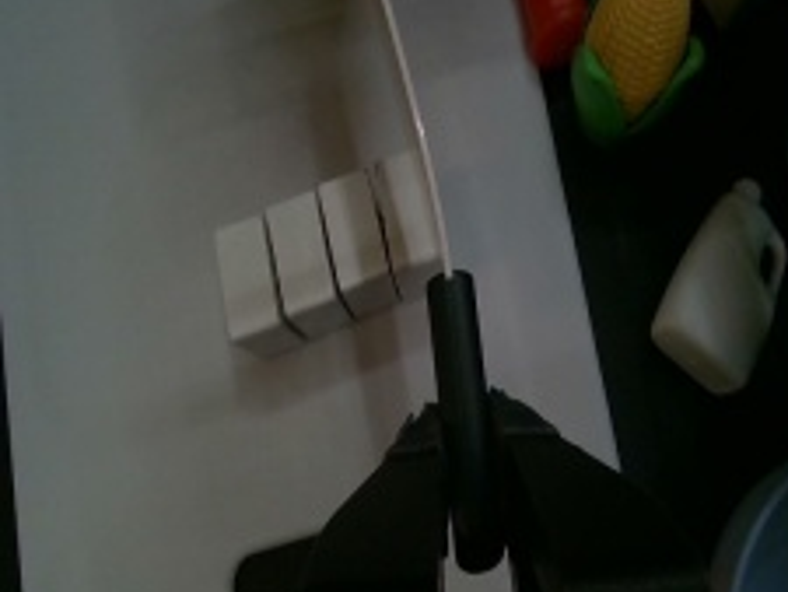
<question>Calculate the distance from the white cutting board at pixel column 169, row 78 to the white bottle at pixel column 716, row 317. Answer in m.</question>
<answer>0.278m</answer>
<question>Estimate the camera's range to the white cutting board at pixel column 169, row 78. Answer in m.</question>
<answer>0.282m</answer>
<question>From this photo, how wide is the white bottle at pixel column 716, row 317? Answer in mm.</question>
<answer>39mm</answer>
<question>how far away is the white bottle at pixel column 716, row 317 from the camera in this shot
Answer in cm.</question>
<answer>22.9cm</answer>
